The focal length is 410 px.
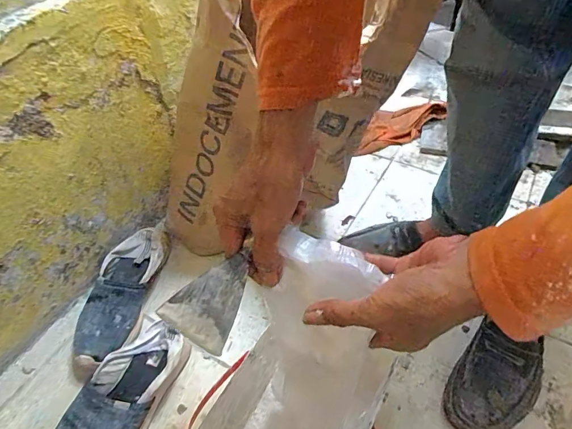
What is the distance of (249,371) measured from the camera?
52.6 cm

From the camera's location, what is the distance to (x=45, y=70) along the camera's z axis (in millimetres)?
537

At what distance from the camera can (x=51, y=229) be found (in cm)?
63.0

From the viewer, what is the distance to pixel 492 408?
54.9cm

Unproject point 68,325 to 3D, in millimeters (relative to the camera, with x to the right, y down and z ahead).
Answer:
(-369, 188, 691)

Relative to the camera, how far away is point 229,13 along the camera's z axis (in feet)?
1.790

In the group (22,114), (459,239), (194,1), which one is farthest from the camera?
(194,1)

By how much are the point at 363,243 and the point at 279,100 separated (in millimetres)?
457

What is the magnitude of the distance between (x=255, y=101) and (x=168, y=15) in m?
0.236

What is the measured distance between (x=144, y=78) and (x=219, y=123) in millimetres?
164

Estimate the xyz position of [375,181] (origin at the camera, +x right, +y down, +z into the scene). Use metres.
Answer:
(0.203, -0.074, 0.925)

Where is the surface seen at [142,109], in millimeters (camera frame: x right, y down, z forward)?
(-249, -182, 707)

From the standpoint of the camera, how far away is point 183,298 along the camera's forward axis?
37.2cm

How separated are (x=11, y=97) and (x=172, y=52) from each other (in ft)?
0.946

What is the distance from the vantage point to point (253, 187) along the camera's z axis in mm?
349

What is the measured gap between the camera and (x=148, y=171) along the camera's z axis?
0.770 metres

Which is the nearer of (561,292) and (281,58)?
(561,292)

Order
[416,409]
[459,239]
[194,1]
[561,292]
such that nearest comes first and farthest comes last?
1. [561,292]
2. [459,239]
3. [416,409]
4. [194,1]

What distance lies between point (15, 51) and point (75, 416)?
46.7 cm

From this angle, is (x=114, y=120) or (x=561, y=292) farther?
(x=114, y=120)

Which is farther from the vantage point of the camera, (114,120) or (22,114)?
(114,120)

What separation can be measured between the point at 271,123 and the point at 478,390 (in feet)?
1.581

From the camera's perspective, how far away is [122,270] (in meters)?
0.733
